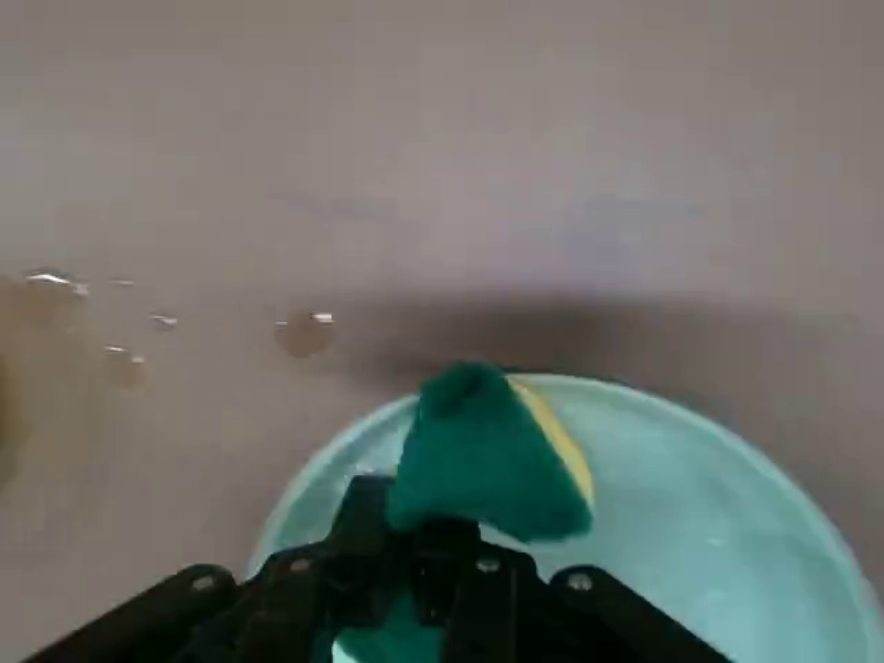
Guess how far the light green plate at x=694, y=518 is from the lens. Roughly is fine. Approx. 16 cm.
